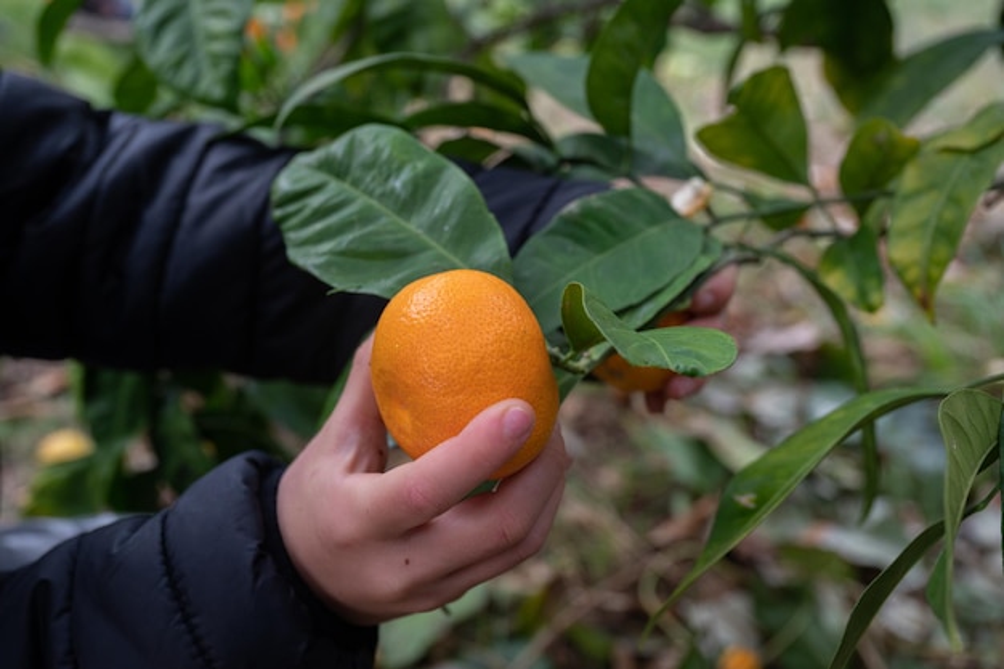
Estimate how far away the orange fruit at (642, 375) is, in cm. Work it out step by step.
Edge pixels: (597, 379), (688, 315)
Actual size ≈ 7.3 cm
Size in the image = √((688 - 597)² + (379 - 315)²) = 111 px
Focal length ≈ 900 px
Depth = focal length · actual size / size in the image = 900 · 7.3 / 111 = 59.2 cm
